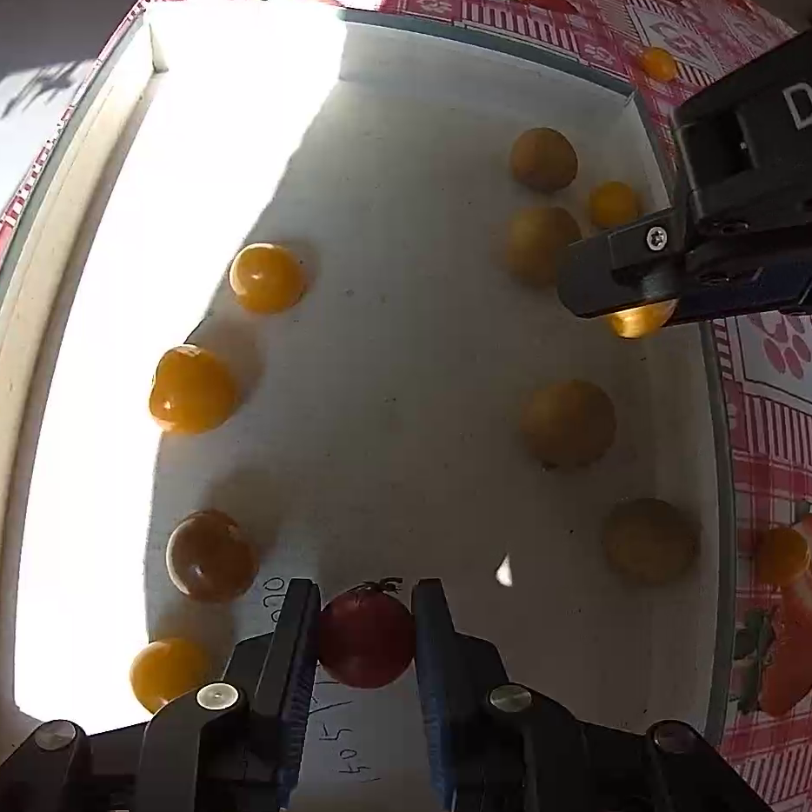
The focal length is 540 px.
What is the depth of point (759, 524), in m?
0.162
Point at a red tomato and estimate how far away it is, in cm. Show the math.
Pixel: (368, 626)
Endpoints: (366, 582), (366, 688)
Span in the image = 688 - 582 = 106 px
True span: about 2.3 cm
Distance = focal length * true span / span in the image = 540 * 2.3 / 106 = 11.7 cm
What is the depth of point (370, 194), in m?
0.166
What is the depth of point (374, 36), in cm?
16.1
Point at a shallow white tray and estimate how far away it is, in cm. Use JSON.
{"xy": [353, 140], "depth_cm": 17.1}
